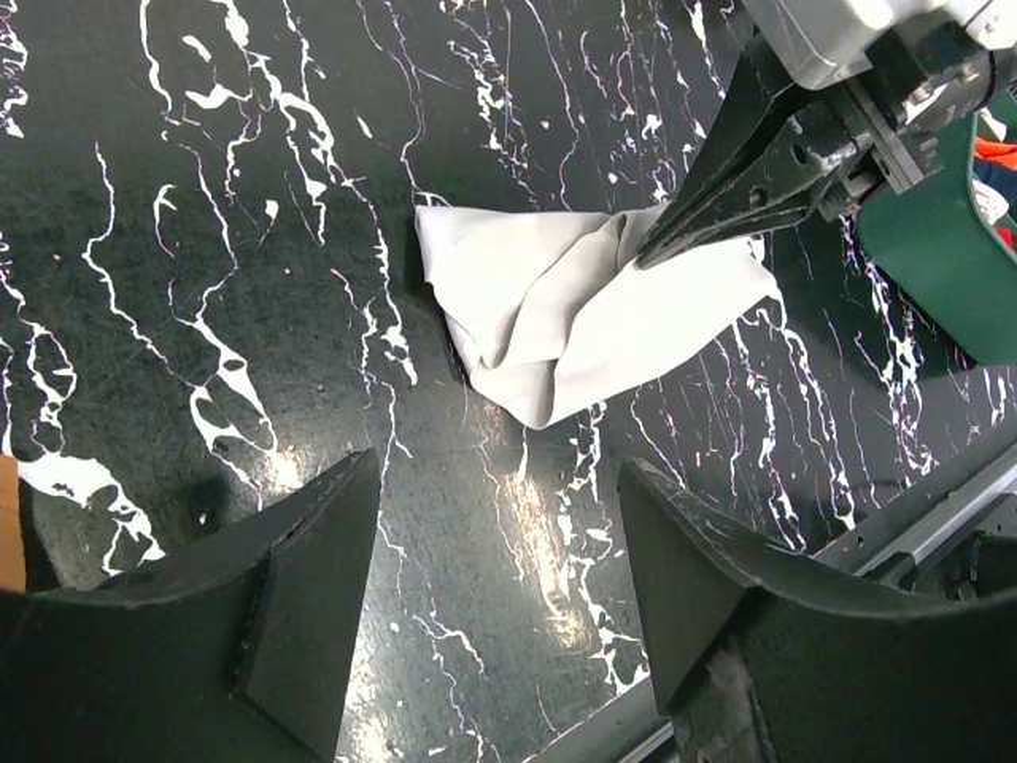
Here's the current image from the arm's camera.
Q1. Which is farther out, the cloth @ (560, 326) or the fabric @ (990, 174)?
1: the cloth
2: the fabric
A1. 2

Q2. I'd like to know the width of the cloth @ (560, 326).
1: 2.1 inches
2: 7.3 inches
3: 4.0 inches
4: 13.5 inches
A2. 3

